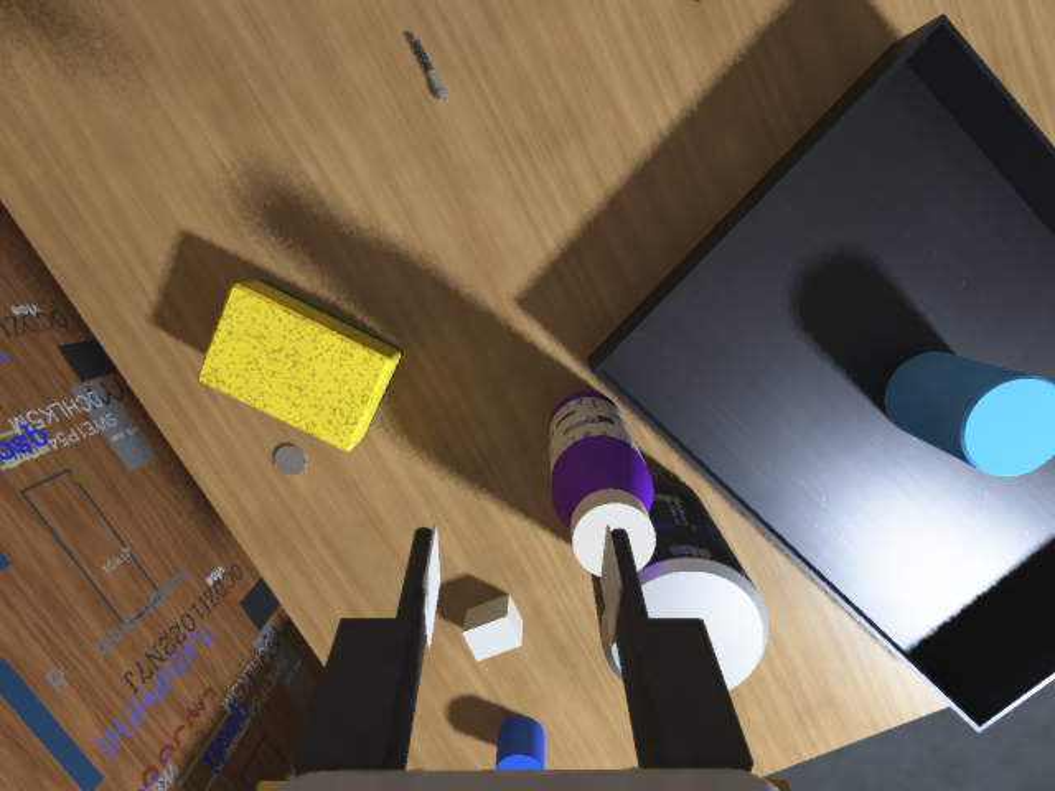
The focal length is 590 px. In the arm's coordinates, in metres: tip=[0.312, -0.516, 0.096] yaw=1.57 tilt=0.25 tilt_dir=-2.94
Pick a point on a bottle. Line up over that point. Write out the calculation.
Bottle: pixel (599, 478)
Spot straight below the gripper: (532, 391)
Gap right in the picture ≈ 0.029 m
Gap up in the picture ≈ -0.006 m
Picture right, in the arm's axes = (cos(yaw), sin(yaw)) = (cos(1.57), sin(1.57)) = (0.001, 1.000)
Picture up, in the arm's axes = (-sin(yaw), cos(yaw)) = (-1.000, 0.001)
Move = gap right × picture right + gap up × picture up = 0.029 × (0.001, 1.000) + (-0.006) × (-1.000, 0.001) = (0.006, 0.029) m
Goal = tip + move = (0.312, -0.516) + (0.006, 0.029) = (0.318, -0.487) m
Length of the move = √(0.006² + 0.029²) = 0.030 m
Lined up before moving (within 0.02 m)? 0.030 ≥ 0.02, so no
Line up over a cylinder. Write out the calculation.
Cylinder: pixel (975, 411)
Spot straight below the gripper: (532, 391)
Gap right in the picture ≈ 0.206 m
Gap up in the picture ≈ 0.013 m, ignoring height (the point only appears below the landing spot because of the viewpoint)
Picture right, in the arm's axes = (cos(yaw), sin(yaw)) = (cos(1.57), sin(1.57)) = (0.001, 1.000)
Picture up, in the arm's axes = (-sin(yaw), cos(yaw)) = (-1.000, 0.001)
Move = gap right × picture right + gap up × picture up = 0.206 × (0.001, 1.000) + 0.013 × (-1.000, 0.001) = (-0.013, 0.206) m
Goal = tip + move = (0.312, -0.516) + (-0.013, 0.206) = (0.299, -0.310) m
Length of the move = √((-0.013)² + 0.206²) = 0.206 m
Lined up before moving (within 0.02 m)? 0.206 ≥ 0.02, so no
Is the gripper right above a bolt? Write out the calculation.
Bolt: pixel (431, 71)
Spot straight below the gripper: (532, 391)
Gap right in the picture ≈ -0.055 m
Gap up in the picture ≈ 0.168 m
Picture right, in the arm's axes = (cos(yaw), sin(yaw)) = (cos(1.57), sin(1.57)) = (0.001, 1.000)
Picture up, in the arm's axes = (-sin(yaw), cos(yaw)) = (-1.000, 0.001)
Move = gap right × picture right + gap up × picture up = -0.055 × (0.001, 1.000) + 0.168 × (-1.000, 0.001) = (-0.168, -0.055) m
Goal = tip + move = (0.312, -0.516) + (-0.168, -0.055) = (0.144, -0.571) m
Length of the move = √((-0.168)² + (-0.055)²) = 0.177 m
Lined up (within 0.02 m)? 0.177 ≥ 0.02, so no
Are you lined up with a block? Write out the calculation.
Block: pixel (493, 628)
Spot straight below the gripper: (532, 391)
Gap right in the picture ≈ -0.019 m
Gap up in the picture ≈ -0.143 m
Picture right, in the arm's axes = (cos(yaw), sin(yaw)) = (cos(1.57), sin(1.57)) = (0.001, 1.000)
Picture up, in the arm's axes = (-sin(yaw), cos(yaw)) = (-1.000, 0.001)
Move = gap right × picture right + gap up × picture up = -0.019 × (0.001, 1.000) + (-0.143) × (-1.000, 0.001) = (0.143, -0.019) m
Goal = tip + move = (0.312, -0.516) + (0.143, -0.019) = (0.455, -0.535) m
Length of the move = √(0.143² + (-0.019)²) = 0.144 m
Lined up (within 0.02 m)? 0.144 ≥ 0.02, so no
